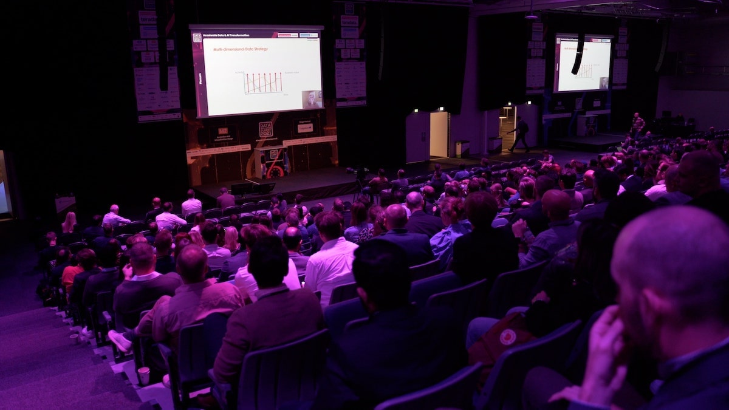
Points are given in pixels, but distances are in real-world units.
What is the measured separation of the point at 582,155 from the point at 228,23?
12.8 meters

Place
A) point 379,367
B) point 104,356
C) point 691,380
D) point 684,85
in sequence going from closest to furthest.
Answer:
point 691,380 < point 379,367 < point 104,356 < point 684,85

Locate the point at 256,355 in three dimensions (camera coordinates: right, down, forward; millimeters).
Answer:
(-492, 685, 2549)

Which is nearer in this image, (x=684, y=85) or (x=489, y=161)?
(x=489, y=161)

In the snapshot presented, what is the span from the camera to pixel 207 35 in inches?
500

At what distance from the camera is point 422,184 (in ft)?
37.0

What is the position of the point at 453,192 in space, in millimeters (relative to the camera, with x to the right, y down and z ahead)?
(1147, -157, 7191)

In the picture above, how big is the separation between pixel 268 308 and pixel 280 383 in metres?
0.39

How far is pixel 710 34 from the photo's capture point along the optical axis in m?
24.0

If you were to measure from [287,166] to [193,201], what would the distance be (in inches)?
179

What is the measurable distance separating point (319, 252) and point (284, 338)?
1446mm

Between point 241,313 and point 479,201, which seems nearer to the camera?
point 241,313

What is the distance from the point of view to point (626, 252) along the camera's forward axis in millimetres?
1063

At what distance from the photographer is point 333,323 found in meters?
3.08

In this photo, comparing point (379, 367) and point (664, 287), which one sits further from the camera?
point (379, 367)

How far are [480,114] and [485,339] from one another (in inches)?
688

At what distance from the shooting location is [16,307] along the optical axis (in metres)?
7.88

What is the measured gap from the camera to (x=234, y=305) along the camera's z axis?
11.1 feet

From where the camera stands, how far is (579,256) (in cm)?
221

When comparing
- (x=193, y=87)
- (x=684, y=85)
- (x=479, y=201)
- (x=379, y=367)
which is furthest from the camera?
(x=684, y=85)

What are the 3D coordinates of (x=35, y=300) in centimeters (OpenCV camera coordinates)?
(-482, 140, 817)

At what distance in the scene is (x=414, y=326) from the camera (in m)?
1.95

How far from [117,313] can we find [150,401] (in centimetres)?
72
